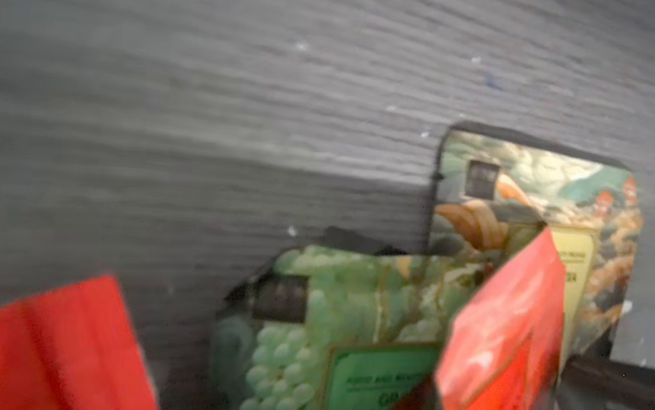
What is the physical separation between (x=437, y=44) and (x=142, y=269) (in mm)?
71

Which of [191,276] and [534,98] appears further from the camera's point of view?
[534,98]

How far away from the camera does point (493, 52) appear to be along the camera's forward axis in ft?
0.359

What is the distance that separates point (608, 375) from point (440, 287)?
59 mm

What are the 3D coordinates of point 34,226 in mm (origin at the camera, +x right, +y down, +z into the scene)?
(-43, 3, 85)

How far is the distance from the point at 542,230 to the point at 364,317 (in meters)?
0.046

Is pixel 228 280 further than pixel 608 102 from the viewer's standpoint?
No

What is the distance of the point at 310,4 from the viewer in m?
0.094

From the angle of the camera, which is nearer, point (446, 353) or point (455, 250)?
point (446, 353)

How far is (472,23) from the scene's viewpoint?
0.348ft

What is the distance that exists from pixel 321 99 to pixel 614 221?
93 millimetres

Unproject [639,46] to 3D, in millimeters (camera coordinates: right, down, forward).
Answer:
(90, -44, 127)

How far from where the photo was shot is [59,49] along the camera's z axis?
0.083 meters

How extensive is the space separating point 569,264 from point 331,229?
0.220 ft

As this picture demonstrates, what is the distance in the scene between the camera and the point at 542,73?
116 mm

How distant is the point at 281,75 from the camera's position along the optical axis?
94mm

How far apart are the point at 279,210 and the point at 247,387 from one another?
0.031 meters

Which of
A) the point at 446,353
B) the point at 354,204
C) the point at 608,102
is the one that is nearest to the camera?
the point at 446,353

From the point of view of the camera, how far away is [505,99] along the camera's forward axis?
0.113m

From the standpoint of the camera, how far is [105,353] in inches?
2.85

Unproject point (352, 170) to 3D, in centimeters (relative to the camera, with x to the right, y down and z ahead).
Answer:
(0.6, -0.7, 10.2)

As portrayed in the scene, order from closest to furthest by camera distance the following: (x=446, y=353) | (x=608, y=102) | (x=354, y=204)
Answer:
(x=446, y=353) → (x=354, y=204) → (x=608, y=102)

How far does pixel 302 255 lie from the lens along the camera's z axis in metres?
0.092
